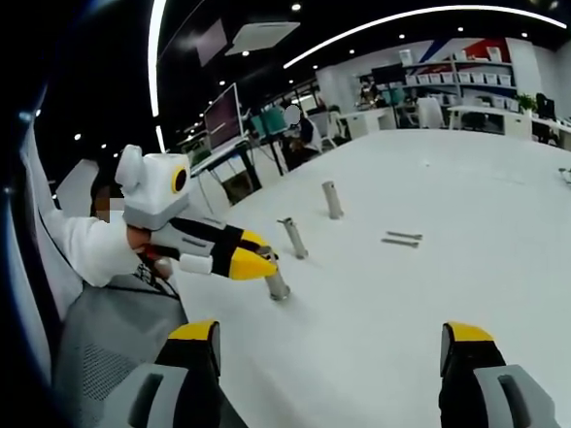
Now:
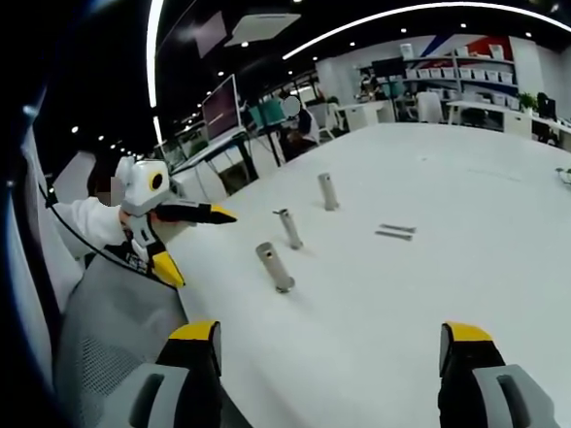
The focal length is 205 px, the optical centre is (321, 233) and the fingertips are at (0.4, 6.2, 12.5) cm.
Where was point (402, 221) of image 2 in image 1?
[408, 228]
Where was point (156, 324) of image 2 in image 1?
[159, 334]
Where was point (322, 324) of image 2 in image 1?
[327, 333]
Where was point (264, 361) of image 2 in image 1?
[266, 369]
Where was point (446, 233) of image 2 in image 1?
[451, 238]
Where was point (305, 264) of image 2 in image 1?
[310, 273]
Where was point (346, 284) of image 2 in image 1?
[351, 293]
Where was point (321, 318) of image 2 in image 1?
[326, 327]
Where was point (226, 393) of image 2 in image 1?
[225, 396]
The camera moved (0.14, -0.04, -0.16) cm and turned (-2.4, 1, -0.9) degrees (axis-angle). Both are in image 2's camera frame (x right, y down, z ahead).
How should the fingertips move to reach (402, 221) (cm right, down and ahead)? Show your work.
Match in image 1: (408, 228)
Lens distortion: small
With the camera's turn undone = (408, 228) rotated by (2.4, -1, 0.9) degrees = (404, 221)
Shift in x = 404 - 402 = 2 px, too small to triangulate
Depth by eye: about 28.9 cm
Right of the camera: about 12.0 cm
Down from the camera: about -1.8 cm
Offset = (right, down, depth) - fingertips = (12.0, -1.8, 28.9) - (0.4, 6.2, 12.5) = (11.6, -8.0, 16.4) cm
Between the fingers? no
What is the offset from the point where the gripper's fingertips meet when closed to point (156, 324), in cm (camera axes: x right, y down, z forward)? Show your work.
Match in image 1: (159, 334)
Lens distortion: too large to triangulate
Depth by eye: about 19.9 cm
Right of the camera: about -23.5 cm
Down from the camera: about 12.9 cm
Offset = (right, down, depth) - fingertips = (-23.5, 12.9, 19.9) - (0.4, 6.2, 12.5) = (-23.9, 6.7, 7.4) cm
Between the fingers? no
